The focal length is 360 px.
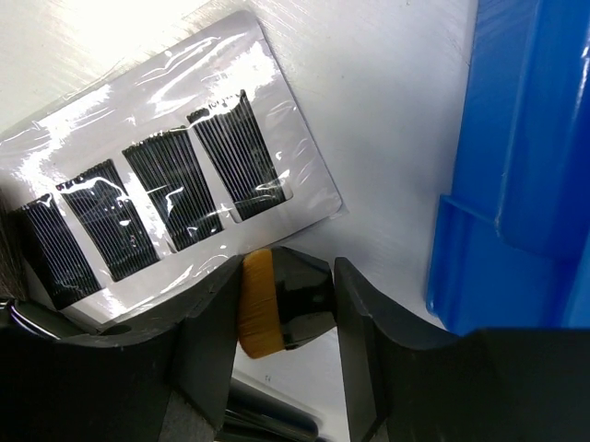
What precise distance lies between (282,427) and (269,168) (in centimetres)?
12.3

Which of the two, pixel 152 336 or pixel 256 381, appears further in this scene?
pixel 256 381

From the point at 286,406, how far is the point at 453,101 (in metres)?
0.153

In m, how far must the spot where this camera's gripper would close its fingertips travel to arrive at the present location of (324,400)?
0.074

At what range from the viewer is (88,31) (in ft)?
0.398

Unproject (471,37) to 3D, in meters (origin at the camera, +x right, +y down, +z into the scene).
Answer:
(0.059, -0.064, 0.126)

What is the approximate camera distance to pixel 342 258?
0.141 metres

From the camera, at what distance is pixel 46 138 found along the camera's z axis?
131 millimetres

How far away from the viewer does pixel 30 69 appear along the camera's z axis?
12.4 cm

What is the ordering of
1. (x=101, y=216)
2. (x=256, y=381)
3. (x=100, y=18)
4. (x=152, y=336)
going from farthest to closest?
(x=256, y=381) → (x=101, y=216) → (x=100, y=18) → (x=152, y=336)

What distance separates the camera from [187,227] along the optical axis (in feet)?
0.470

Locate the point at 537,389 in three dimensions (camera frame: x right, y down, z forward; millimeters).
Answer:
(20, 15, 30)

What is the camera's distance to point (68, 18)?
12.0 cm

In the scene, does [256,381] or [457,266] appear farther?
[256,381]

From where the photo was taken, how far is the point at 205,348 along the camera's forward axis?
88 mm

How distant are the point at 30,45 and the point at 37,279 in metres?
0.089

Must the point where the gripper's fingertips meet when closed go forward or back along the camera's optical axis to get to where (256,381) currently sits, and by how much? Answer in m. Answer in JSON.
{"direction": "forward", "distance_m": 0.019}

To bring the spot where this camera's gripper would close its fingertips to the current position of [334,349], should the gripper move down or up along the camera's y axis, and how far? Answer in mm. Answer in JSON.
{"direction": "down", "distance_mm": 40}

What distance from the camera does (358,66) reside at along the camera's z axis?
128mm

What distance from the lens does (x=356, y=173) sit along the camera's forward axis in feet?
0.458

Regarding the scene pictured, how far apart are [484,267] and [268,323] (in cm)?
7.3

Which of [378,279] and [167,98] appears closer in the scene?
[167,98]

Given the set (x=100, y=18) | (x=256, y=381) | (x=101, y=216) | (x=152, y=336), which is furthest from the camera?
(x=256, y=381)

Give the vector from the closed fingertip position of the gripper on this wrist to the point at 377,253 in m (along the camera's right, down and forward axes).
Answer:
(0.037, -0.004, 0.001)

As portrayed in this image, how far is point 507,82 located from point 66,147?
5.82 inches

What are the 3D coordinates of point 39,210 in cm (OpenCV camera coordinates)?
(-10.2, -0.3, 13.9)
